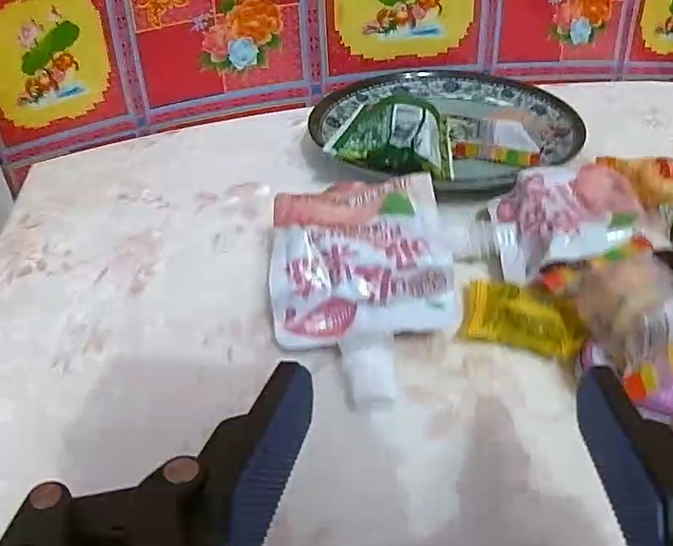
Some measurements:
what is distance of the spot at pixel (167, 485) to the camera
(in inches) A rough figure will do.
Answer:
3
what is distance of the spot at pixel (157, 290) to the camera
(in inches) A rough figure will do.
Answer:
9
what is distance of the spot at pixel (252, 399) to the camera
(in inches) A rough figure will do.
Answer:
7
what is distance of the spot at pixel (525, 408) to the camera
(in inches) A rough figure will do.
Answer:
6
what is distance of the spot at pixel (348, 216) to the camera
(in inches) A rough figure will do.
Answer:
8
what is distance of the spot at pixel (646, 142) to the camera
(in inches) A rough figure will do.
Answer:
12
